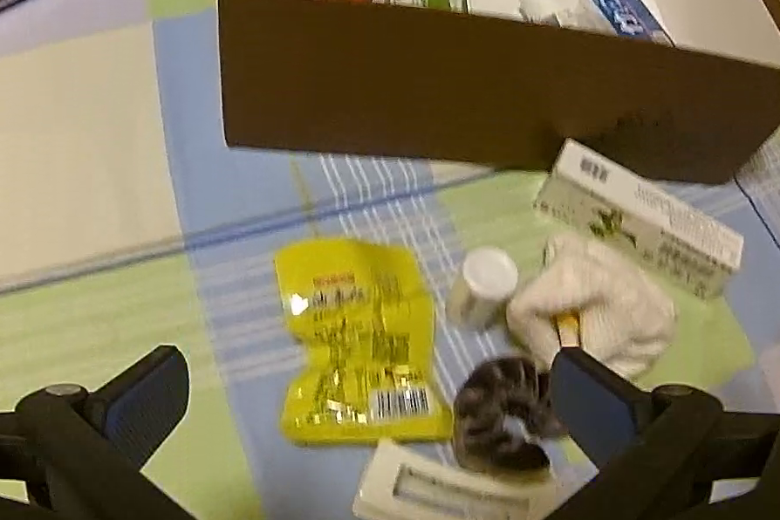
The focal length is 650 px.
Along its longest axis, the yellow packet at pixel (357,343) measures 4.0 inches.
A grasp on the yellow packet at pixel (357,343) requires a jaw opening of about 2.7 inches.
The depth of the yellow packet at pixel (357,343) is 11.9 inches.
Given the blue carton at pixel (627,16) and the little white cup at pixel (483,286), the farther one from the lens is the blue carton.
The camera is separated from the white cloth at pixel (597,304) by 11.5 inches.
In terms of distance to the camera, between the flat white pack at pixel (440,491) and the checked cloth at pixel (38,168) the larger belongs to the checked cloth.
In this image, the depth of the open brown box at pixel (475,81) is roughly 12.7 inches.
